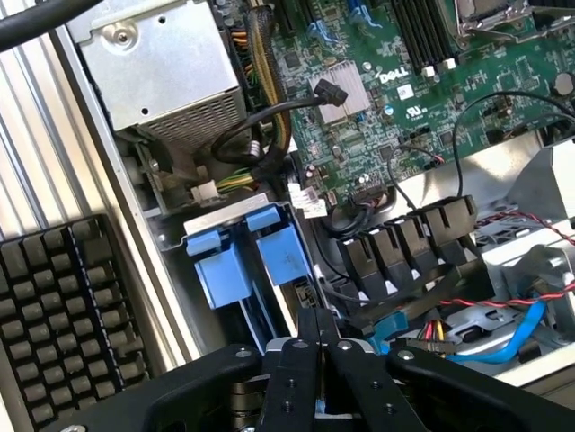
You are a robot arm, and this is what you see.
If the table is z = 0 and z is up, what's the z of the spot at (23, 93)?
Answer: 0.0 centimetres.
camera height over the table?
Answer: 33.7 centimetres.
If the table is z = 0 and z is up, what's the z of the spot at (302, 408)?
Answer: 26.6 centimetres.
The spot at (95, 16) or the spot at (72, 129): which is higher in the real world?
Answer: The spot at (95, 16).
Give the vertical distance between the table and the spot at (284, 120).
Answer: 9.3 centimetres.
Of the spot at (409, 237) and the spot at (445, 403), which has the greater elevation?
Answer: The spot at (445, 403).
